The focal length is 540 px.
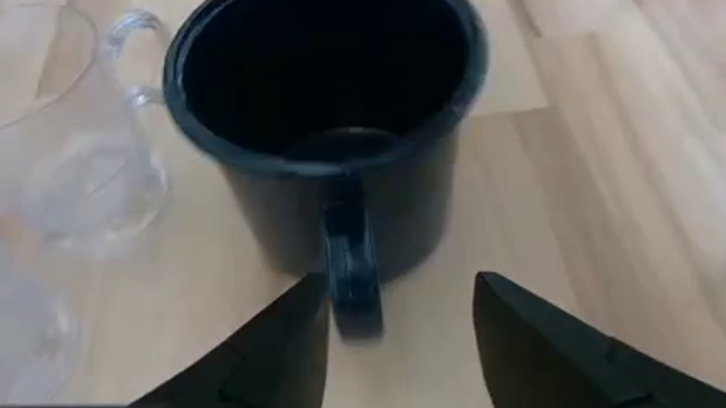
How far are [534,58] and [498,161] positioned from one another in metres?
0.07

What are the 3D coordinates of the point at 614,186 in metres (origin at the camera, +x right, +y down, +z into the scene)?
(0.110, -0.008, 0.236)

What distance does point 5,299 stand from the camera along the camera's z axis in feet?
0.75

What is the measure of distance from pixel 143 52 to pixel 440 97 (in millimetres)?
200

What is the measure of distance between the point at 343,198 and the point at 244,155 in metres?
0.03

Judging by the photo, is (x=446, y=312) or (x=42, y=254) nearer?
(x=446, y=312)

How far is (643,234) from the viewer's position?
0.729ft

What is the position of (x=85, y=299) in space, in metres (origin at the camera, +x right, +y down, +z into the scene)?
(-0.117, 0.040, 0.225)

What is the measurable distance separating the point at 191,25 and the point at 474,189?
13.5cm

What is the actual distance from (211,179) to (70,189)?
65 mm

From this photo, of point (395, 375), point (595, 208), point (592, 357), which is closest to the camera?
point (592, 357)

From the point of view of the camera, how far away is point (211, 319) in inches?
8.51

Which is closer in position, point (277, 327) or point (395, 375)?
point (277, 327)

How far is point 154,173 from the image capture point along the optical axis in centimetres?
26.2

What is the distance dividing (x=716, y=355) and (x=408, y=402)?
0.11m

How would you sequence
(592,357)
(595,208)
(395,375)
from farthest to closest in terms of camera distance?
(595,208) > (395,375) > (592,357)

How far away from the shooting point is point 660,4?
303 mm

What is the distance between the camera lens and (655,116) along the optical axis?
0.26 meters

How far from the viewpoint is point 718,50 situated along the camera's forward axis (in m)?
0.28

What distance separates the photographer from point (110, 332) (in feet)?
0.71

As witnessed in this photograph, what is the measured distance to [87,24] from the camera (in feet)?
1.09

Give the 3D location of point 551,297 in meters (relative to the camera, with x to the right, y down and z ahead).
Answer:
(0.073, 0.036, 0.210)
